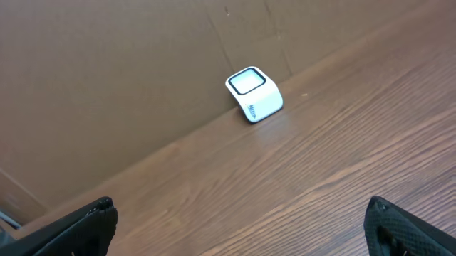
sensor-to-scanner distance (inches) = 20
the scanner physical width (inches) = 4
